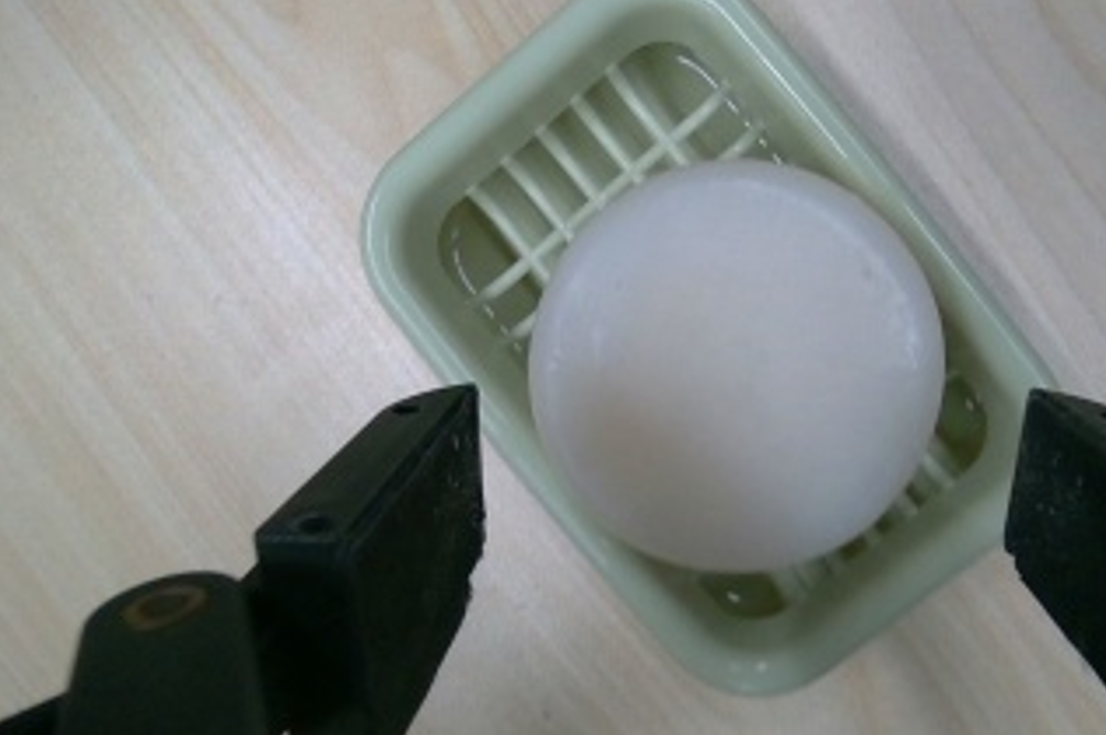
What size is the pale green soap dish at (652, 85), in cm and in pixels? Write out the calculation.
Real span ≈ 12.0 cm
Opposite edges: (499, 68), (924, 593)
Span in pixels = √((924 − 499)² + (593 − 68)²) = 675 px
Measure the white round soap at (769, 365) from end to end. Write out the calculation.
Real span ≈ 6.3 cm
Opposite edges: (530, 365), (943, 365)
Span in pixels = 943 − 530 = 413 px
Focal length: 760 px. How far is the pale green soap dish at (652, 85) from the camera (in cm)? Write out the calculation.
Distance from the camera = focal length × real span / span in pixels = 760 × 12.0 / 675 = 13.5 cm
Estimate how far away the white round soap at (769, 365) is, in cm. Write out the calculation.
Distance from the camera = focal length × real span / span in pixels = 760 × 6.3 / 413 = 11.6 cm
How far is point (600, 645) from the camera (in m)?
0.173
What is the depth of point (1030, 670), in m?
0.166
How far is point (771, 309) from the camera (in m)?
0.112
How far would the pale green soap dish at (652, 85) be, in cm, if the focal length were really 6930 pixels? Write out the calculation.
Distance from the camera = focal length × real span / span in pixels = 6930 × 12.0 / 675 = 123.2 cm
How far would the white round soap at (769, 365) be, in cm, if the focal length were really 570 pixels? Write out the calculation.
Distance from the camera = focal length × real span / span in pixels = 570 × 6.3 / 413 = 8.7 cm
